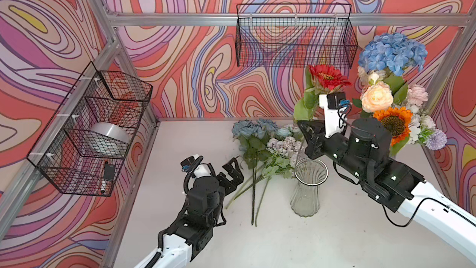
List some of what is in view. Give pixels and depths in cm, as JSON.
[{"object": "pink peony flower stem", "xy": [417, 95], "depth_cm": 85.8}, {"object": "pastel mixed flower bouquet", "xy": [423, 130], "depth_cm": 79.1}, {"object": "blue hydrangea flower stem", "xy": [394, 51], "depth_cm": 75.4}, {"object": "silver tape roll", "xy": [109, 139], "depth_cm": 70.9}]
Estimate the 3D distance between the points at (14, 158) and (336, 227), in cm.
86.9
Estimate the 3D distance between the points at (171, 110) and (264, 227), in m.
0.683
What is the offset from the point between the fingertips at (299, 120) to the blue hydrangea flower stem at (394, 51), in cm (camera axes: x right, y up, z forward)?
26.7, 19.5, 8.3
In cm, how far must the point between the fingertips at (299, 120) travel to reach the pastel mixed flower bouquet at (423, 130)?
38.5
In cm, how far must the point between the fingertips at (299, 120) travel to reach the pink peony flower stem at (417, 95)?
43.8
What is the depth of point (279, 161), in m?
0.989
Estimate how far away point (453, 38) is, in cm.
101.0
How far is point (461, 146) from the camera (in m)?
1.005
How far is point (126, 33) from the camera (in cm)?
96.8
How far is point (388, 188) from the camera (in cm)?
49.6
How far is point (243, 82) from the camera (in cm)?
114.2
